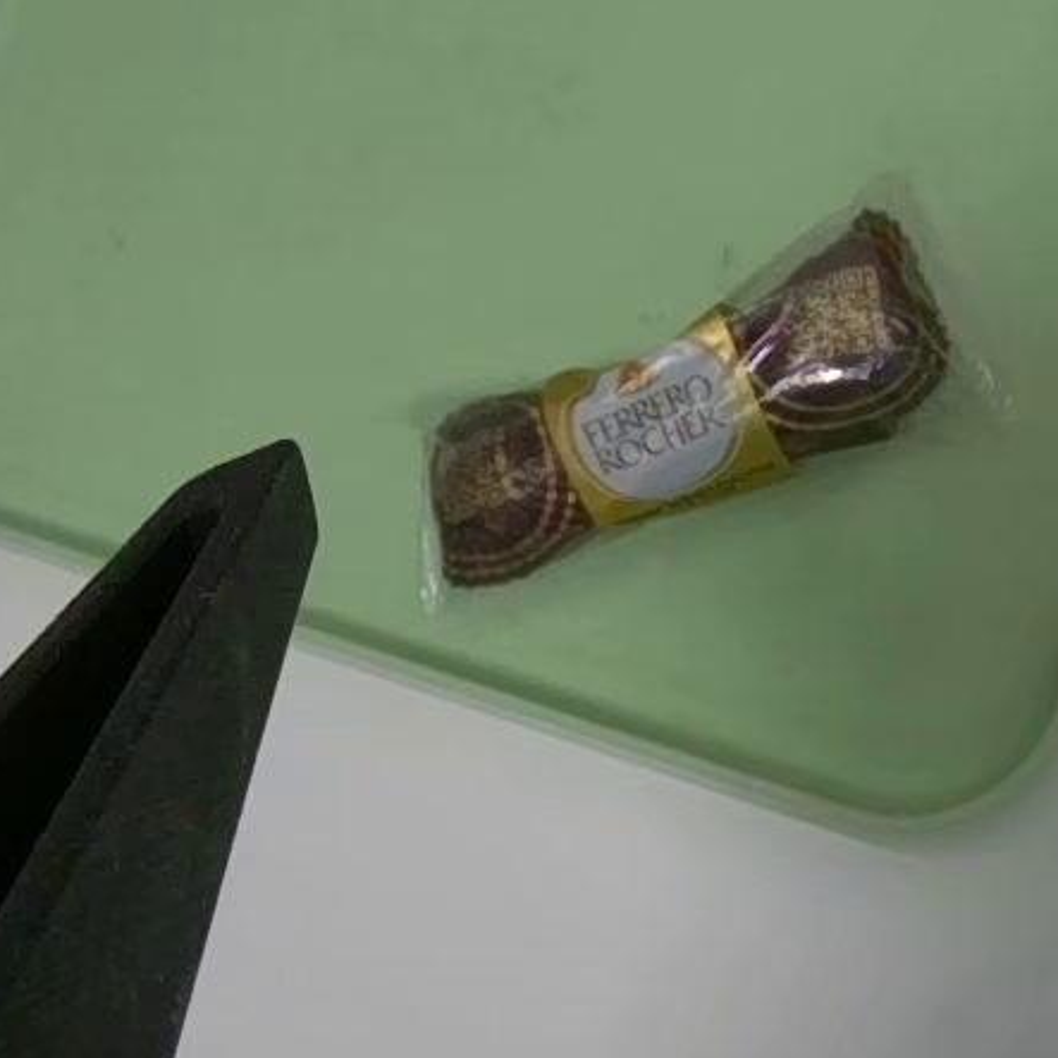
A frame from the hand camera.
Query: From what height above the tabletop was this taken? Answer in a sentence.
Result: It's 30.9 centimetres up.
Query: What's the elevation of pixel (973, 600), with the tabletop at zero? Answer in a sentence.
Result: It's 0.0 centimetres up.
